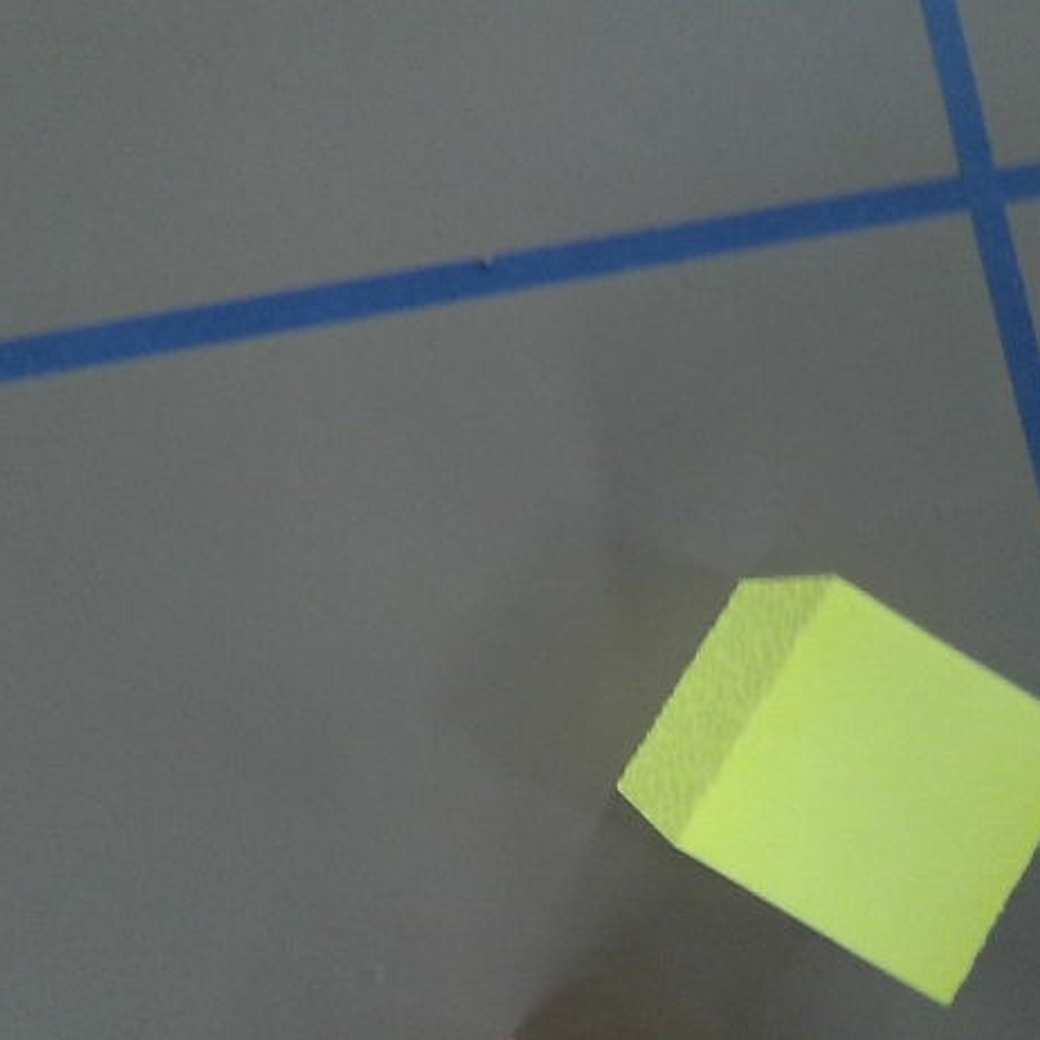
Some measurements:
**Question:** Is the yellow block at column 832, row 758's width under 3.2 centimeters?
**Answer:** No.

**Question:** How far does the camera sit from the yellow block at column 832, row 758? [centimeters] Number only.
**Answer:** 20.3

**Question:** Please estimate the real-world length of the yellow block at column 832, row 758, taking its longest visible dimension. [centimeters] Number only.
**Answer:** 8.9

